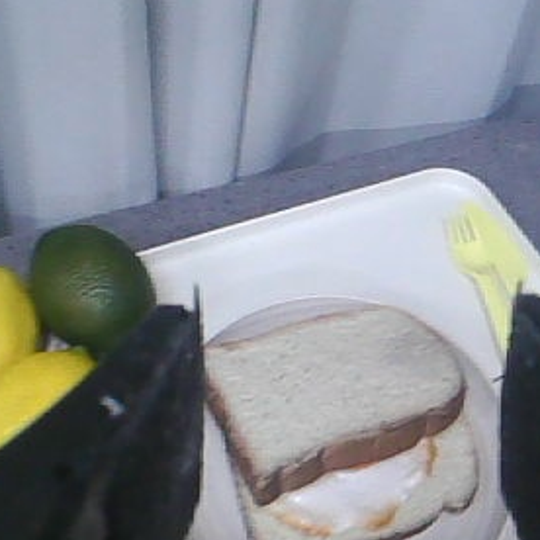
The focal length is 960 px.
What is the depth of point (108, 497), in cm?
8.1
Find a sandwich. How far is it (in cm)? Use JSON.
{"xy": [337, 405], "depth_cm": 50.3}
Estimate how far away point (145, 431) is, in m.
0.091
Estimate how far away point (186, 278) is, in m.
0.620
